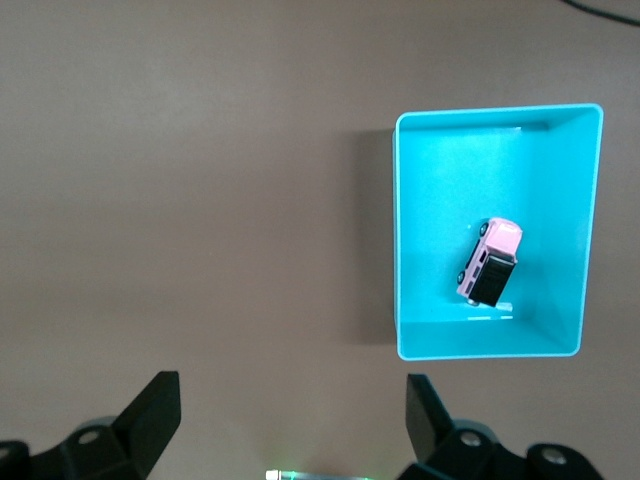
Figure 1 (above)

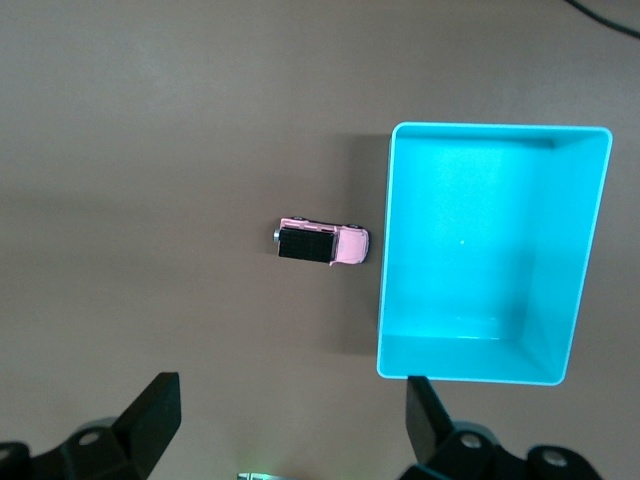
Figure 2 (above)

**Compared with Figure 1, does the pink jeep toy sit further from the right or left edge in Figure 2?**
Right.

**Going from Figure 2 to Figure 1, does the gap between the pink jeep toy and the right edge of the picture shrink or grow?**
Shrink.

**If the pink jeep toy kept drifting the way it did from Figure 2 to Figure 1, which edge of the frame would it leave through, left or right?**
Right.

